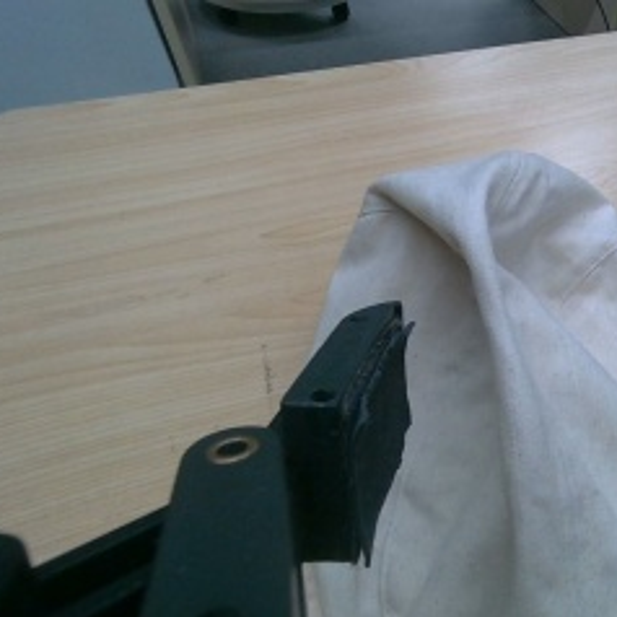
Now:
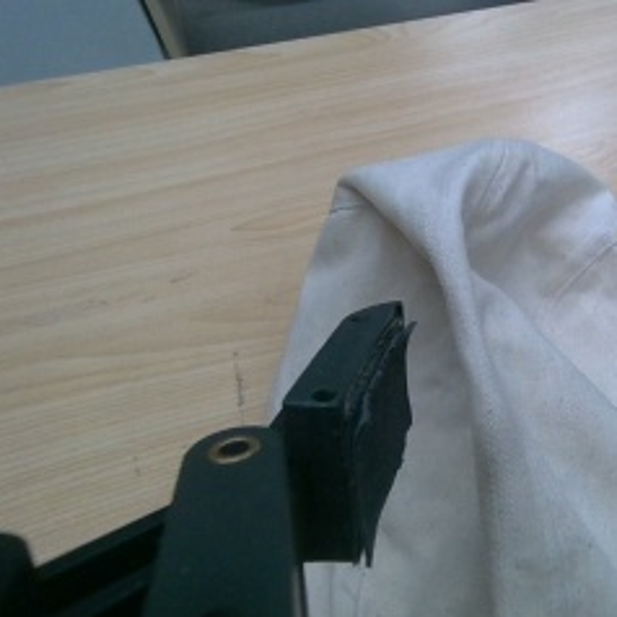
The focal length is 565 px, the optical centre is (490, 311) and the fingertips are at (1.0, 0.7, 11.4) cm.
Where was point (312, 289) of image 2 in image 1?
[340, 285]
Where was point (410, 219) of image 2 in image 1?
[441, 213]
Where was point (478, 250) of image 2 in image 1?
[498, 244]
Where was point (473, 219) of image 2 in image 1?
[494, 216]
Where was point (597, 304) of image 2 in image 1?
[599, 305]
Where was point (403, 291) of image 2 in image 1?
[422, 287]
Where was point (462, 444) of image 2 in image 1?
[480, 419]
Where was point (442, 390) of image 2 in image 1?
[458, 374]
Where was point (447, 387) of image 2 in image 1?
[464, 372]
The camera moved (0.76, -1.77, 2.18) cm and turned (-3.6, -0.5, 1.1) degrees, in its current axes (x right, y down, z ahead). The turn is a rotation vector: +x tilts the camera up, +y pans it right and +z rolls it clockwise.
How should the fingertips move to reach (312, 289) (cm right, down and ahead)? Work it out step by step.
Same point in image 1: (340, 285)
Lens distortion: small
With the camera's turn undone = (340, 285) rotated by (3.6, 0.5, -1.1) degrees = (344, 252)
Disparity in y = 252 - 289 = -37 px
Pixels from centre = 252 - 311 = -59 px
Depth = (focal length × move down - pixels from centre × move ahead) / disparity = (565 × (-1.77) - (-59) × 2.18) / (-37) = (-1000.05 - (-128.62)) / (-37) = -871.43 / (-37) = 23.6 cm
Right of the camera = (x - centre x) × depth / focal length = (312 - 490) × 23.6 / 565 = -7.4 cm
Down from the camera = (y - centre y) × depth / focal length = (289 - 311) × 23.6 / 565 = -0.9 cm
Offset = (right, down, depth) - fingertips = (-7.4, -0.9, 23.6) - (1.0, 0.7, 11.4) = (-8.4, -1.6, 12.2) cm
Between the fingers? no
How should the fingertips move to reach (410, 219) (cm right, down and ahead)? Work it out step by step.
Same point in image 1: (441, 213)
Lens distortion: small
With the camera's turn undone = (441, 213) rotated by (3.6, 0.5, -1.1) degrees = (443, 177)
Disparity in y = 177 - 219 = -42 px
Pixels from centre = 177 - 311 = -134 px
Depth = (focal length × move down - pixels from centre × move ahead) / disparity = (565 × (-1.77) - (-134) × 2.18) / (-42) = (-1000.05 - (-292.12)) / (-42) = -707.93 / (-42) = 16.9 cm
Right of the camera = (x - centre x) × depth / focal length = (410 - 490) × 16.9 / 565 = -2.4 cm
Down from the camera = (y - centre y) × depth / focal length = (219 - 311) × 16.9 / 565 = -2.8 cm
Offset = (right, down, depth) - fingertips = (-2.4, -2.8, 16.9) - (1.0, 0.7, 11.4) = (-3.4, -3.5, 5.5) cm
Between the fingers? no
